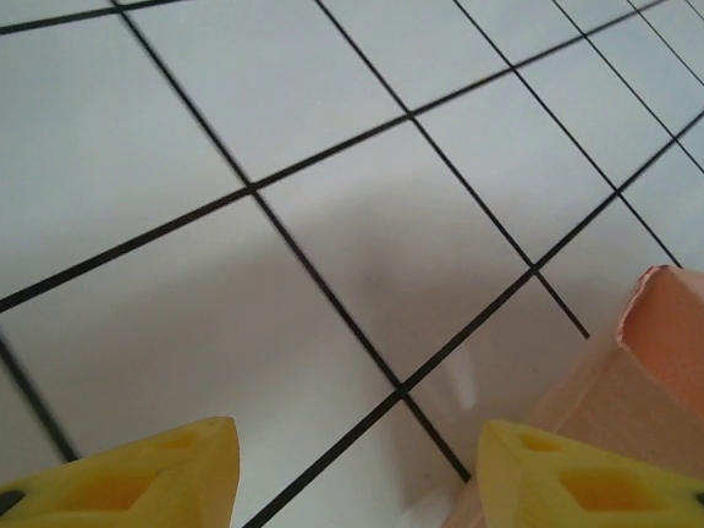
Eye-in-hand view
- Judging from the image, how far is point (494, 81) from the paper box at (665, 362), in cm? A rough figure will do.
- approximately 22 cm
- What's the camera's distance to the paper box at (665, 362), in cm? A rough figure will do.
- approximately 12 cm
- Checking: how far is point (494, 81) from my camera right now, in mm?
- approximately 290 mm
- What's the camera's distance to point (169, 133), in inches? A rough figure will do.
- approximately 8 in
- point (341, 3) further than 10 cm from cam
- yes
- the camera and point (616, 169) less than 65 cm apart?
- yes
